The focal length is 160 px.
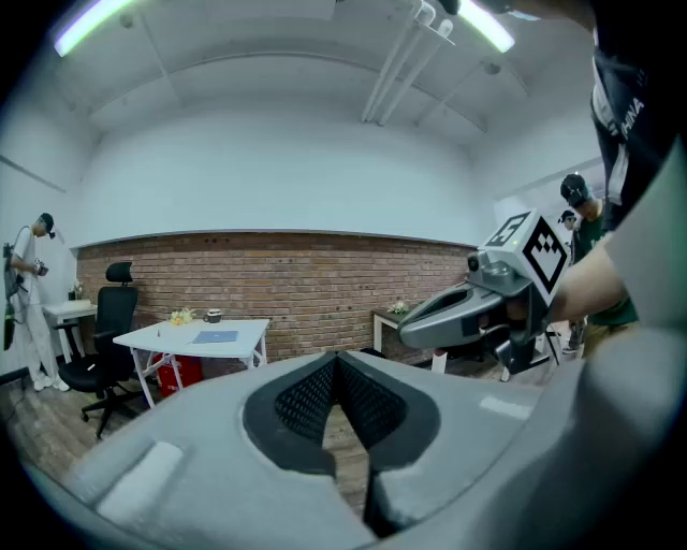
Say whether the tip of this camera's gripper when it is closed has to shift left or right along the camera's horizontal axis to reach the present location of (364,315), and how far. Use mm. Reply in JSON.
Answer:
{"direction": "right", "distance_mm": 219}

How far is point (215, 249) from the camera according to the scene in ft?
3.797

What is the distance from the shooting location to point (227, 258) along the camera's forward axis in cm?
118.1

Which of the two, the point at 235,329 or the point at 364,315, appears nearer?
the point at 235,329

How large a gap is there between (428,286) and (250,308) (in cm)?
176.0

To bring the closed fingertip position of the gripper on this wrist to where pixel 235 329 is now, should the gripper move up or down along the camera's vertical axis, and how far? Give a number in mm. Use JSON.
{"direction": "down", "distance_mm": 299}

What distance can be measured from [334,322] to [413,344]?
1.285 m

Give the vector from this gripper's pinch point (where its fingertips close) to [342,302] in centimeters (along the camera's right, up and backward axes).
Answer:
(2.2, -22.0, -128.6)

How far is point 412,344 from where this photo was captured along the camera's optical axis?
141 millimetres

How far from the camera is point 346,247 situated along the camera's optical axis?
4.727ft

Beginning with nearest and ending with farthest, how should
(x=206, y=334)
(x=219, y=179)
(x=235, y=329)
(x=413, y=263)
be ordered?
1. (x=206, y=334)
2. (x=235, y=329)
3. (x=219, y=179)
4. (x=413, y=263)

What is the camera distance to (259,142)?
116.0cm

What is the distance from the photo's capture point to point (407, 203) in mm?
1491

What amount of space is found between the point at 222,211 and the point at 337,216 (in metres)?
0.927

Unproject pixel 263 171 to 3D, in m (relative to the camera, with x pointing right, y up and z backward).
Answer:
(-0.635, 0.837, -1.164)

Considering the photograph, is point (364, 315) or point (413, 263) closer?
point (364, 315)

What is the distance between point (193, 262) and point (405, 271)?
6.421 ft

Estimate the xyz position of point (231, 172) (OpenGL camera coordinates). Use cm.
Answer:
(-90.9, 83.2, -109.4)

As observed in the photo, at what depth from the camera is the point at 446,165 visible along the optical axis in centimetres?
172.6

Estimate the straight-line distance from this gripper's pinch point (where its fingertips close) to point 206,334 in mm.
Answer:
960

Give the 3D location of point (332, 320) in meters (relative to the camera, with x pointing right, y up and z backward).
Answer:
(-0.062, -0.428, -1.361)

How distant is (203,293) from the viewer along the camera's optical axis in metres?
1.105

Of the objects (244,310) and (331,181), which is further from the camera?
(331,181)

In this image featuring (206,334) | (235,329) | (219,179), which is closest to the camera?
(206,334)

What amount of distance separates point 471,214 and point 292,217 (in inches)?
89.00

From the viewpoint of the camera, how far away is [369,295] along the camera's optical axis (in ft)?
4.797

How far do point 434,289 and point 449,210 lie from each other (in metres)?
0.967
